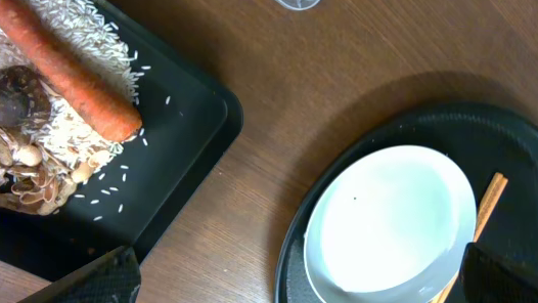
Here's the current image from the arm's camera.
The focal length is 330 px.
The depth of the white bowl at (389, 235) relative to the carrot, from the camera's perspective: farther.
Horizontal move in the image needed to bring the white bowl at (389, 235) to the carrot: left.
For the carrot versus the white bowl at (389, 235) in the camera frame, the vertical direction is up.
